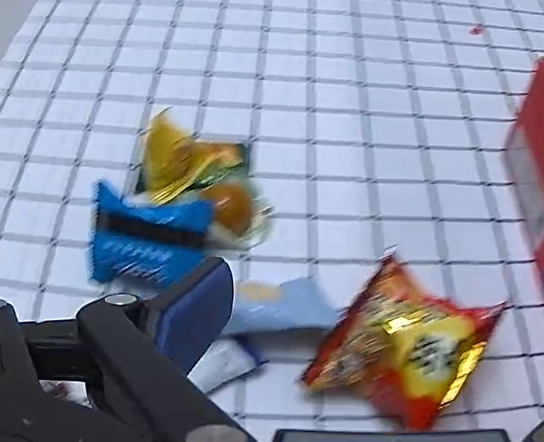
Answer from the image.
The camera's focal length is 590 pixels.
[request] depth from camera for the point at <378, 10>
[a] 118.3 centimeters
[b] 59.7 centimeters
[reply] b
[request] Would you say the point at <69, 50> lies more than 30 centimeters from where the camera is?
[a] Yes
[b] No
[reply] a
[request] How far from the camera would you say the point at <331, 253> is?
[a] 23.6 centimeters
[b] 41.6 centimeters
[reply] b
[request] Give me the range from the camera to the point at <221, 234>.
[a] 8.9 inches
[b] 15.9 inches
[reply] b
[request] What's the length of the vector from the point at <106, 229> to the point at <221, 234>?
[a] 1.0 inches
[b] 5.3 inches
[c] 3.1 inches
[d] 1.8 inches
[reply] c
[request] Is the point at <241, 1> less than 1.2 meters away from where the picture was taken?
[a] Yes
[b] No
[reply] a
